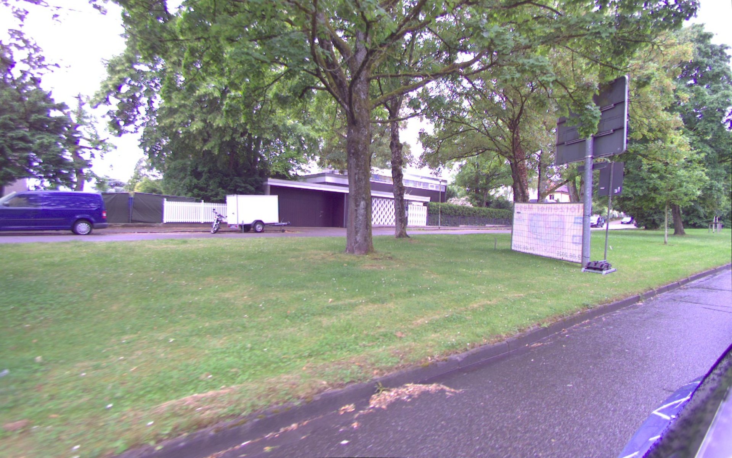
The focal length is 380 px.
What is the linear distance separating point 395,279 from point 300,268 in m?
2.15

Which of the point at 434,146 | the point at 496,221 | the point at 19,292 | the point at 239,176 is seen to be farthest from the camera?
the point at 496,221

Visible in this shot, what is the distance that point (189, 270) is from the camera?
7.75 m

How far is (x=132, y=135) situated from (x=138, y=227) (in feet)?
26.0

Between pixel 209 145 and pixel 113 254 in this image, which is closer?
pixel 113 254

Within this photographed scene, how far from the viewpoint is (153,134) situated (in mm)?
22903

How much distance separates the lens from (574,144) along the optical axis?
11.8 m

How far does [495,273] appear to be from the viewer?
9187 mm

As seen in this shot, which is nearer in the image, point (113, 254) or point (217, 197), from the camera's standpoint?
point (113, 254)

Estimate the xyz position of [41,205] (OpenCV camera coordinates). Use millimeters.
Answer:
(-12688, -734, 15023)

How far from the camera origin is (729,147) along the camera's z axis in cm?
2739

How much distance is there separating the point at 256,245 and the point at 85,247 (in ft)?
14.4

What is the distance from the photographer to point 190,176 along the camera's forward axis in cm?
2420

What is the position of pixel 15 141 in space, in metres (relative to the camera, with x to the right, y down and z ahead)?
(-16.17, -3.73, 17.73)

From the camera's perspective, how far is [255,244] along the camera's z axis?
12416 millimetres

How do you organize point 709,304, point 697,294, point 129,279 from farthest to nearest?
point 697,294 > point 709,304 > point 129,279

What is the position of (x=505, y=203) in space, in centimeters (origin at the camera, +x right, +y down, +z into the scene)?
(2081, -294, 5463)

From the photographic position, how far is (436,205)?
135ft

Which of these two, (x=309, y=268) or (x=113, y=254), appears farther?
(x=113, y=254)

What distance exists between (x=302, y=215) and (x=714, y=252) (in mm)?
25302

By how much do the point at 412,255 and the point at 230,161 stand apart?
19704 millimetres

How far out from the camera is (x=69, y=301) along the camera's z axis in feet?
18.0

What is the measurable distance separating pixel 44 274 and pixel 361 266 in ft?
19.8
